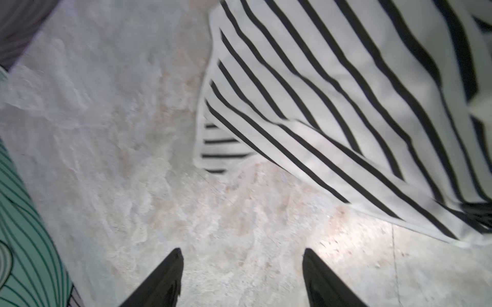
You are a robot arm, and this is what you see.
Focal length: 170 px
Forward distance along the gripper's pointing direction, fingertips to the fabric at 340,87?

11.9 centimetres.

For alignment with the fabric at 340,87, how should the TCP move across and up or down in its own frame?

9.7 centimetres to the right / 6.7 centimetres up.

